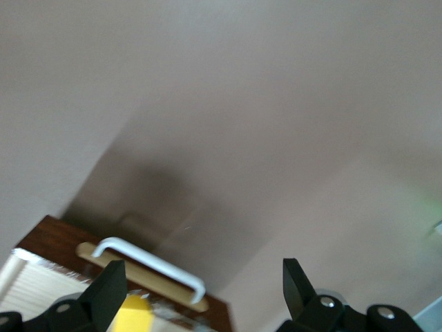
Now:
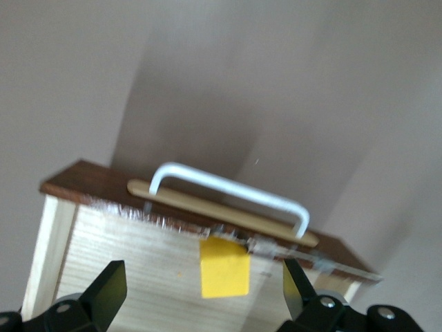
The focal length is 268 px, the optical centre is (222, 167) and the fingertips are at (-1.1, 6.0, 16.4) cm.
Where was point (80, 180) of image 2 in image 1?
[43, 240]
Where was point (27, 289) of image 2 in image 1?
out of view
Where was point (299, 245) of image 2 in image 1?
[190, 311]
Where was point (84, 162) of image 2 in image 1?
[49, 218]
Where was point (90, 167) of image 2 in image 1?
[53, 224]
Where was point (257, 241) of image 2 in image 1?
[161, 305]
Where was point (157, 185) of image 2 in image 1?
[99, 253]
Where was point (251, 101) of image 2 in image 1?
[192, 185]
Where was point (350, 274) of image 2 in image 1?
out of view
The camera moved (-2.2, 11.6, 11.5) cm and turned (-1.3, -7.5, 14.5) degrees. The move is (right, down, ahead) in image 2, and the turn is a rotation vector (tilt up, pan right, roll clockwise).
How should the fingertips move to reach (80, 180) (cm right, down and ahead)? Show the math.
Match in image 1: (43, 240)
Lens distortion: small
With the camera's turn undone = (43, 240) rotated by (1.3, 7.5, -14.5) degrees = (111, 264)
Disparity in y = 264 − 180 = 84 px
Pixels from centre = 264 − 167 = 97 px
Depth = (focal length × move down − pixels from centre × move ahead) ÷ disparity = (268 × 11.6 − 97 × 11.5) ÷ 84 = (3108.8 − 1115.5) ÷ 84 = 1993.3 ÷ 84 = 23.7 cm
Right of the camera ≈ -12.7 cm
Down from the camera ≈ 1.2 cm
From the fingertips = (right, down, depth) − fingertips = (-12.7, 1.2, 23.7) − (-1.1, 6.0, 16.4) = (-11.6, -4.8, 7.3) cm
Would closing now pinch that exact spot? no
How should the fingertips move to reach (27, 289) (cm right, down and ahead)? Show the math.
Match in image 1: out of view, so can't triangulate
Depth by eye ≈ 24.5 cm
Right of the camera ≈ -18.0 cm
Down from the camera ≈ 11.3 cm
From the fingertips = (right, down, depth) − fingertips = (-18.0, 11.3, 24.5) − (-1.1, 6.0, 16.4) = (-16.9, 5.3, 8.1) cm
Would closing now pinch that exact spot? no
